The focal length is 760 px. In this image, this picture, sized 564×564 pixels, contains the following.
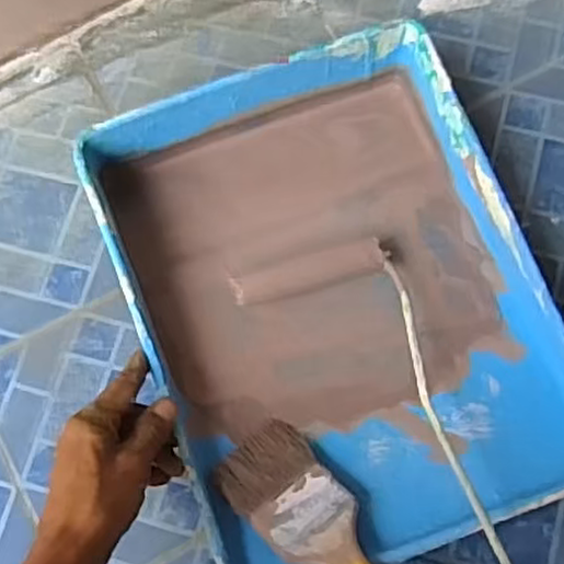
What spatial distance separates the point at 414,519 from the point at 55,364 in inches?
11.64

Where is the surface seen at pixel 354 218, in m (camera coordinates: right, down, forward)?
(0.057, -0.049, 0.609)

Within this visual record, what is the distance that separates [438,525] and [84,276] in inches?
13.01

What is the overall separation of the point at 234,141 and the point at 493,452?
12.56 inches

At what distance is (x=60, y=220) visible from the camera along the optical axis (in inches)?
24.90

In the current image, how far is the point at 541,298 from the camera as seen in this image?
0.531 metres

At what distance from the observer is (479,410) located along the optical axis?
1.763 ft

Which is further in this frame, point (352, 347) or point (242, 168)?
point (242, 168)

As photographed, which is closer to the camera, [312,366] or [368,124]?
[312,366]

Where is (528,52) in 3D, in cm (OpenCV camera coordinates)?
(20.9, -19.4, 67.5)

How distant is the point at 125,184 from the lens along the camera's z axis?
0.613m

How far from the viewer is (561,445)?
0.522 m

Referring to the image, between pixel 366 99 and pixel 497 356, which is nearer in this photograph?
pixel 497 356

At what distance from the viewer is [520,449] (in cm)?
52.7

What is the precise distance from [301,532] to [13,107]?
435mm

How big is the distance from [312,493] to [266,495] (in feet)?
0.102

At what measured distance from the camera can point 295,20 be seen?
0.692m

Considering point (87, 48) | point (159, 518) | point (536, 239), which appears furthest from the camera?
point (87, 48)

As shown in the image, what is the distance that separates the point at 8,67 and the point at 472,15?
0.406 meters

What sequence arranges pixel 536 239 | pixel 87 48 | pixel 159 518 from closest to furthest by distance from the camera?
pixel 159 518
pixel 536 239
pixel 87 48

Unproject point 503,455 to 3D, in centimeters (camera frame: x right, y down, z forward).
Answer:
(15.3, 12.0, 52.5)

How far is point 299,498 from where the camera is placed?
497 mm

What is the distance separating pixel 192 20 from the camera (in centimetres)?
69.2
